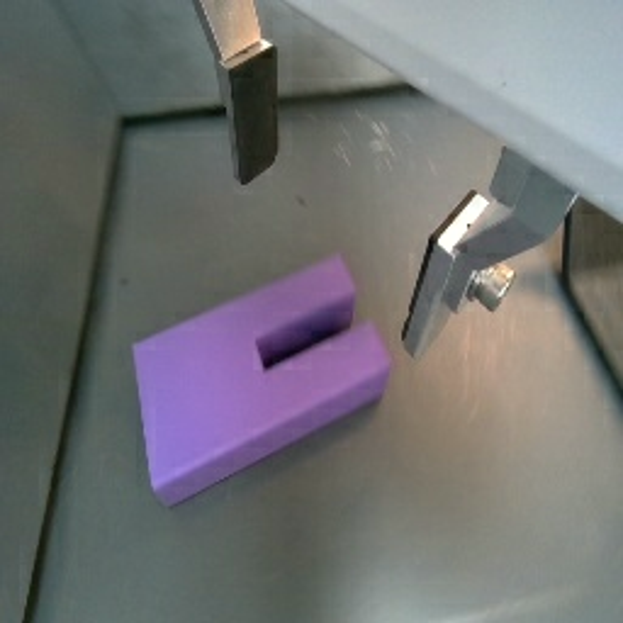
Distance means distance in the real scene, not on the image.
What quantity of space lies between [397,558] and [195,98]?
0.813 ft

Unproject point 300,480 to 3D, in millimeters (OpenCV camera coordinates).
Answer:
(-2, 52, 159)

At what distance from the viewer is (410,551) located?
0.15 meters

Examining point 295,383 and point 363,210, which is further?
point 363,210

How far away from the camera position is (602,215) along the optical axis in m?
0.19

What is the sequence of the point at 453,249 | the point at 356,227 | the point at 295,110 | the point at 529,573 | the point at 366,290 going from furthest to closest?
the point at 295,110
the point at 356,227
the point at 366,290
the point at 529,573
the point at 453,249

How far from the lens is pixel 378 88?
0.28m

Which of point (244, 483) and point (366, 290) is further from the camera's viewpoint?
point (366, 290)

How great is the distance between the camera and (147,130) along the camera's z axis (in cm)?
26.9

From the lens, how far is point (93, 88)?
24.9cm

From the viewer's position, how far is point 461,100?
66 mm

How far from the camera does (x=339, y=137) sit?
0.865 feet

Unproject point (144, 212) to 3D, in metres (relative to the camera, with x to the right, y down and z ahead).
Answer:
(-0.097, -0.046, 0.231)

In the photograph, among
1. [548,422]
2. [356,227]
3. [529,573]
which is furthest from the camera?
[356,227]

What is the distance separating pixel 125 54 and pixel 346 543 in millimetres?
268

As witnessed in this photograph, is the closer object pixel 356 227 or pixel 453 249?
pixel 453 249

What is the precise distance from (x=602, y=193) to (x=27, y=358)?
0.638 feet

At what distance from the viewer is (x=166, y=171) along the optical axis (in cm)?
24.8

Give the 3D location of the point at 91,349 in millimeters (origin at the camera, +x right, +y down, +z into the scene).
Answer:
(-105, 13, 187)

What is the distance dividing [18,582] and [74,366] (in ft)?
0.23

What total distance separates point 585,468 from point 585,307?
0.06 metres

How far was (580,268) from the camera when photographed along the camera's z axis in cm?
19.6

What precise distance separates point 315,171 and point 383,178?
4.4 centimetres
